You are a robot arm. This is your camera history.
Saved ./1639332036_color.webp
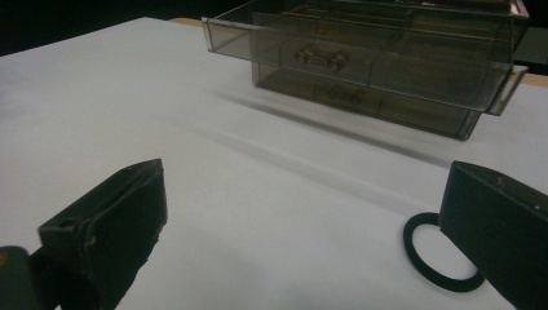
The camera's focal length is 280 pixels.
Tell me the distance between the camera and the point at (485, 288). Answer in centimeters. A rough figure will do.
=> 16 cm
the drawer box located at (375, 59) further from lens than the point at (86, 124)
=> no
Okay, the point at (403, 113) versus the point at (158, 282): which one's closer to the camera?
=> the point at (158, 282)
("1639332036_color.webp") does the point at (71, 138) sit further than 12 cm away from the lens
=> yes
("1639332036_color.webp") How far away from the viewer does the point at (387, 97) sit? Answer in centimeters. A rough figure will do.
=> 27 cm
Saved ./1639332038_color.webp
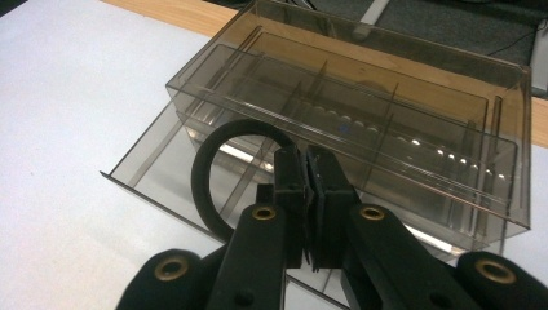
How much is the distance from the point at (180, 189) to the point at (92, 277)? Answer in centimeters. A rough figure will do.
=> 10 cm
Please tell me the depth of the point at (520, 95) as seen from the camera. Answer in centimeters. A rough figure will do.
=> 19 cm
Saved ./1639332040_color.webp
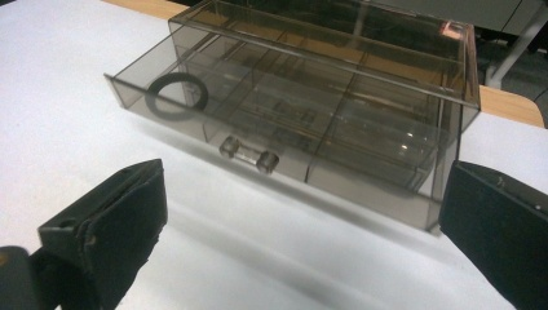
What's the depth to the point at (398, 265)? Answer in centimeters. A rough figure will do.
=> 21 cm
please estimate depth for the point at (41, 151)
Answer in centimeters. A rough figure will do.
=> 27 cm
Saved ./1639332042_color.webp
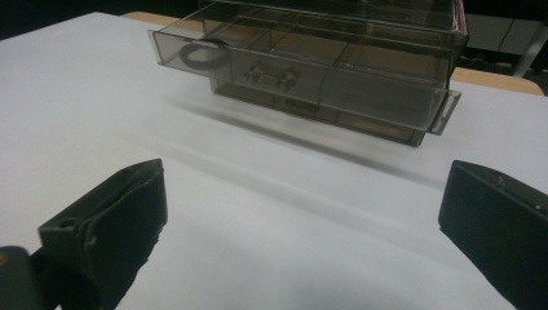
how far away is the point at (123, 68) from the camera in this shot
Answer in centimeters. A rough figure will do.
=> 39 cm
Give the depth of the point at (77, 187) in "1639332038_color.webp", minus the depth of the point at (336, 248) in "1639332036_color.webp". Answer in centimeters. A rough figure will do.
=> 10 cm
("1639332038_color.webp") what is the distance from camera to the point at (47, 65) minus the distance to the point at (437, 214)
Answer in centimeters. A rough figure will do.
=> 21 cm
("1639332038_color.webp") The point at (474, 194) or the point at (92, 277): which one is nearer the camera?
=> the point at (474, 194)
